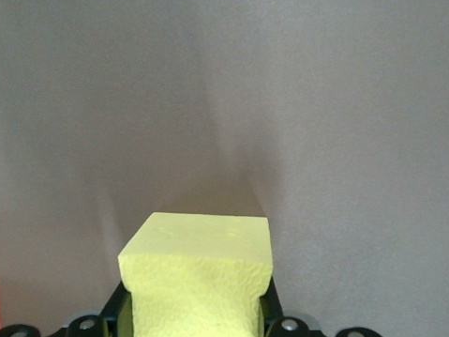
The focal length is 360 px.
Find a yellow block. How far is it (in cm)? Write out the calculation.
Pixel: (197, 270)
Edge pixels: (133, 301), (258, 301)
Span in pixels = 258 - 133 = 125 px
Real span ≈ 4.7 cm
Distance from the camera = focal length * real span / span in pixels = 360 * 4.7 / 125 = 13.5 cm
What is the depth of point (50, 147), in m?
0.19
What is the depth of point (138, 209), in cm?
19.5
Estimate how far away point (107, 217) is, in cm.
19.6
